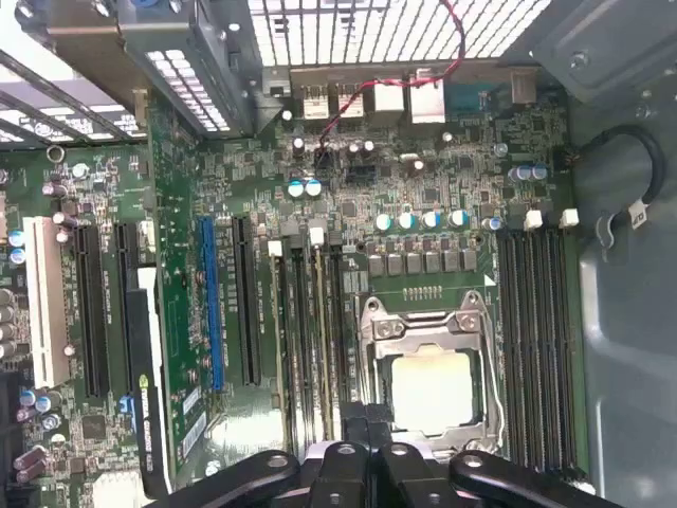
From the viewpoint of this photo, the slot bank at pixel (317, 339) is 0.227 metres away.
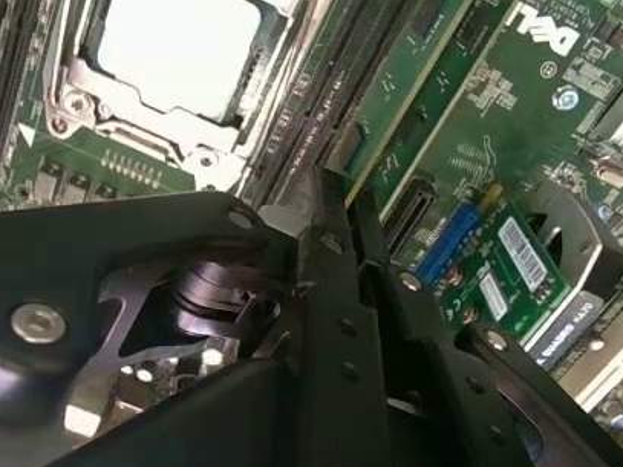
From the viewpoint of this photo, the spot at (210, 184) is 0.218 metres away.
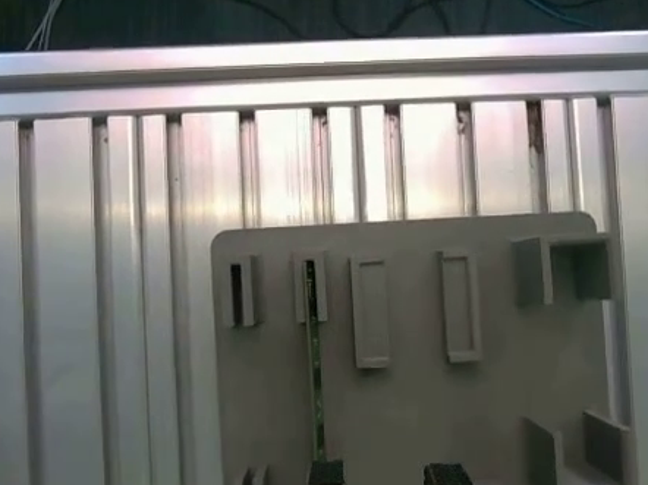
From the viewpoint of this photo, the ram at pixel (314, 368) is 0.301 metres away.
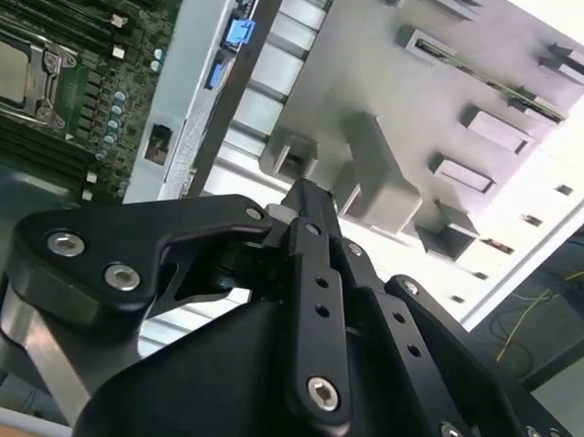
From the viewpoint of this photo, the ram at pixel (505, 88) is 0.312 metres away.
